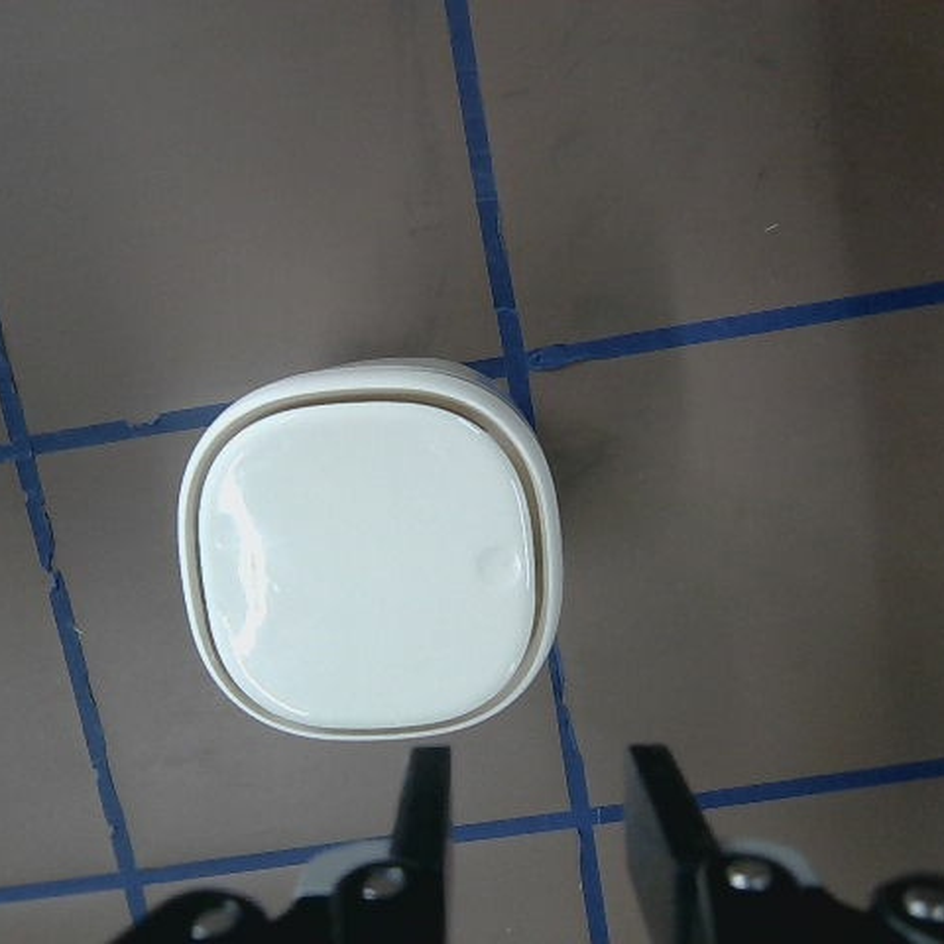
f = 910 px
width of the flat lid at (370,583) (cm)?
The true width of the flat lid at (370,583) is 13.1 cm.
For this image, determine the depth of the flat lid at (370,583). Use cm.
The scene depth at the flat lid at (370,583) is 30.8 cm.
